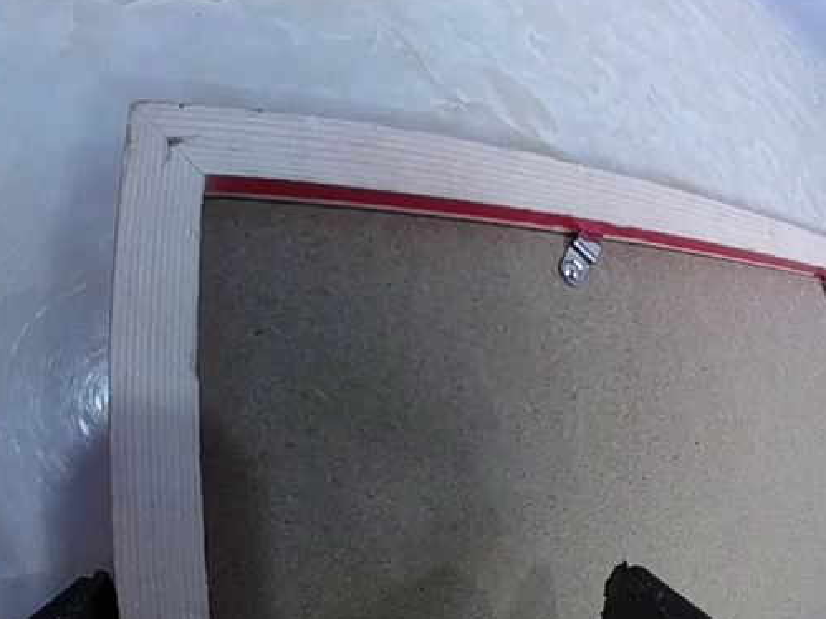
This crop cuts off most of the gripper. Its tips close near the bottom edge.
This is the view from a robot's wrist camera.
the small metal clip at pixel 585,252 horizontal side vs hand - Right.
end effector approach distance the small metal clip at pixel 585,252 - 8.5 cm.
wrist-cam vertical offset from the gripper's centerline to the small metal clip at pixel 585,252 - Up: 3.7 cm.
